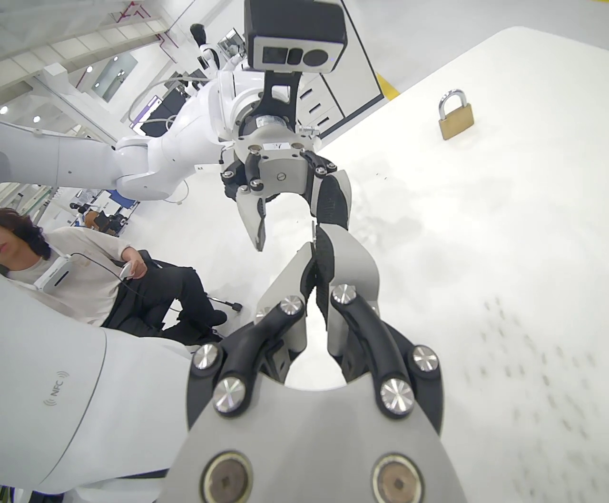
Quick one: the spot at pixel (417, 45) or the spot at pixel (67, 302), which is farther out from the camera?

the spot at pixel (417, 45)

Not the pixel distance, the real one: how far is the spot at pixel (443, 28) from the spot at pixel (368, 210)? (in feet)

9.8 feet

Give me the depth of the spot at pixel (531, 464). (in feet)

0.4 feet

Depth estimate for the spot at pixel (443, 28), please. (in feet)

7.0 feet

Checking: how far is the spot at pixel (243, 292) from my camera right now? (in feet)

5.8 feet

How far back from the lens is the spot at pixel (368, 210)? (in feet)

1.2 feet

